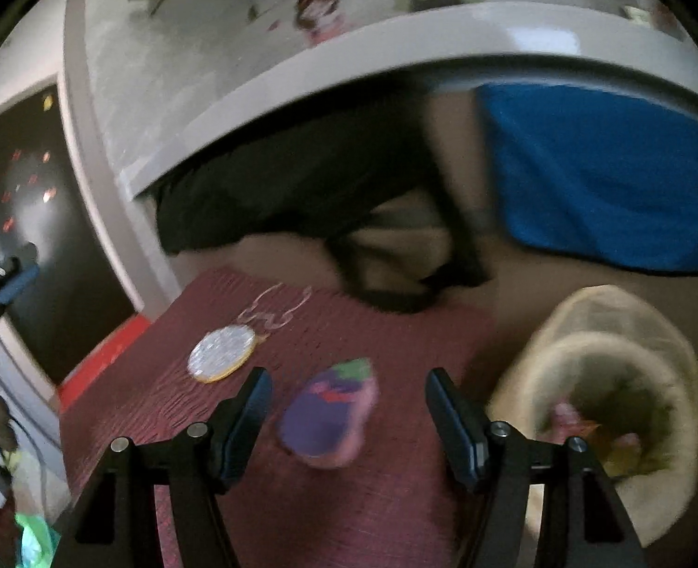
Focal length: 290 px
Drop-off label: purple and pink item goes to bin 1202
Depth reading at the dark red textured mat located at (349, 508)? Answer: 16.9 cm.
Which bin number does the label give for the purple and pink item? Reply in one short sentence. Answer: The label says it goes to bin 1202.
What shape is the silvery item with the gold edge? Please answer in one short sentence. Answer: It looks round or oval.
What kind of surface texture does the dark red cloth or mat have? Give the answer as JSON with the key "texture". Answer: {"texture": "ribbed"}
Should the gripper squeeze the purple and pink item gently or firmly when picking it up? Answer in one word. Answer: Gently
